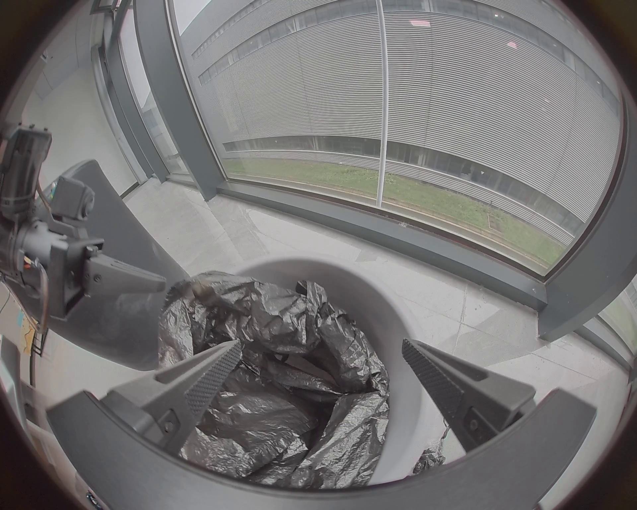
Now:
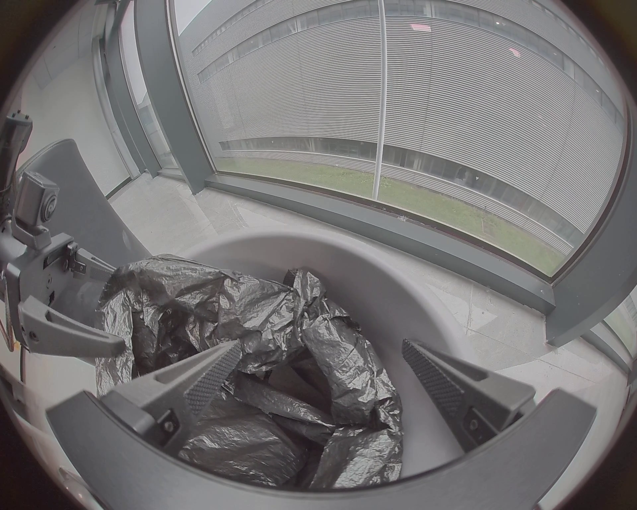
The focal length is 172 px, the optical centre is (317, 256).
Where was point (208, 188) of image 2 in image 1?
[220, 195]
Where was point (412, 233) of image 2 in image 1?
[411, 238]
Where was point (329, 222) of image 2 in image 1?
[336, 228]
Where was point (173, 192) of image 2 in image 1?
[184, 198]
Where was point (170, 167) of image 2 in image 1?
[179, 173]
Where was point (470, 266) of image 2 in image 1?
[464, 267]
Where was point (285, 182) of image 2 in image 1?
[294, 190]
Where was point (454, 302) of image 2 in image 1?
[448, 299]
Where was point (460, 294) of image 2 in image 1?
[455, 292]
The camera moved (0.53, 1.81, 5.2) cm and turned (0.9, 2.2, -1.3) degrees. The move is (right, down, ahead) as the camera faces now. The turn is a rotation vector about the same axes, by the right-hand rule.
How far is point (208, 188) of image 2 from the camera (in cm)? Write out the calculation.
Same point in image 1: (220, 195)
Lens distortion: too large to triangulate
Depth by eye: about 77.8 cm
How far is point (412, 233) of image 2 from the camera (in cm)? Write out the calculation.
Same point in image 1: (411, 238)
Lens distortion: too large to triangulate
Depth by eye: about 36.8 cm
